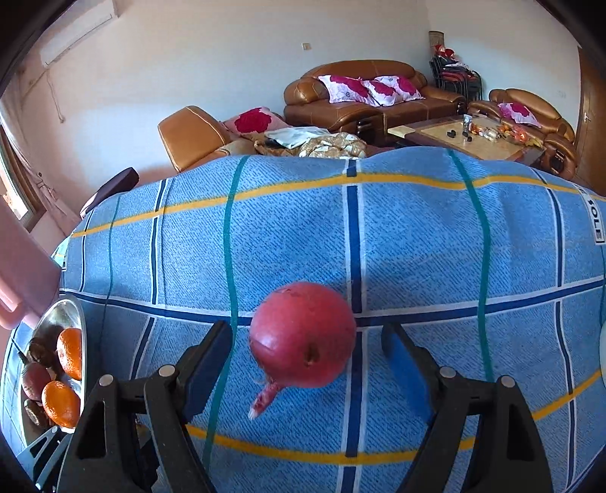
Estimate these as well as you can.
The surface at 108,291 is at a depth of 17.6 cm.
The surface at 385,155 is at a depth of 12.9 cm.
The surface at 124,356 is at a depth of 13.4 cm.
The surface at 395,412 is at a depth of 9.3 cm.
